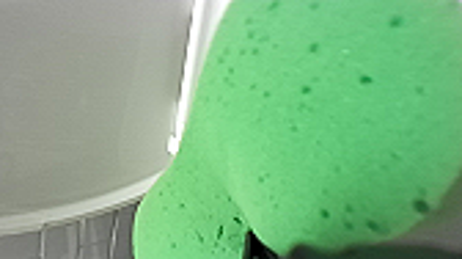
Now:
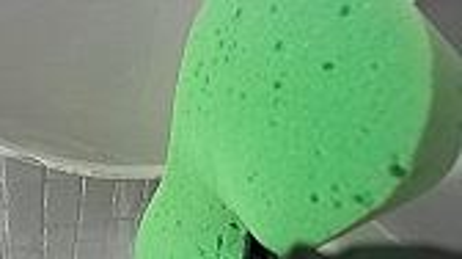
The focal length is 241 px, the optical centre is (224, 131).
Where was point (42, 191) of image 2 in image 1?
out of view
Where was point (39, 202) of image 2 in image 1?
out of view
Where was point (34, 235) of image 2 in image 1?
out of view
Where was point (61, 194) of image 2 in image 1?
out of view
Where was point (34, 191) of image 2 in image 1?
out of view
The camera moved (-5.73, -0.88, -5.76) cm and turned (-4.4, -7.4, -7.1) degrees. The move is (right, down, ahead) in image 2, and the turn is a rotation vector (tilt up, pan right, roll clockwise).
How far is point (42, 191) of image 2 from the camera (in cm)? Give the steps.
Same point in image 1: out of view, so can't triangulate
Depth: about 58.1 cm
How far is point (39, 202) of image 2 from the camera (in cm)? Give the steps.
Same point in image 1: out of view, so can't triangulate
Depth: about 59.2 cm
